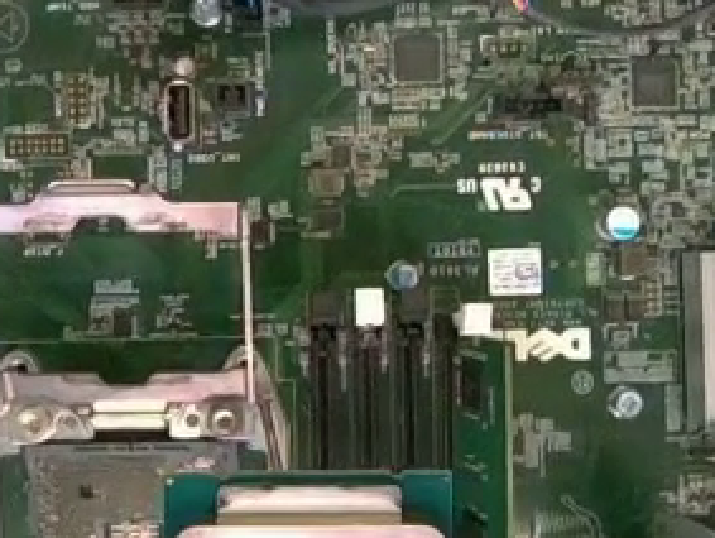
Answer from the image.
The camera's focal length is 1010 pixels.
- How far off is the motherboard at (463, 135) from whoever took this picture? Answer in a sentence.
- In this image, the depth of the motherboard at (463, 135) is roughly 25.0 cm.
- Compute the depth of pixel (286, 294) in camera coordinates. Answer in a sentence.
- In camera coordinates, pixel (286, 294) has a depth of 24.6 cm.
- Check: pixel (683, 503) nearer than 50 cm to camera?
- Yes
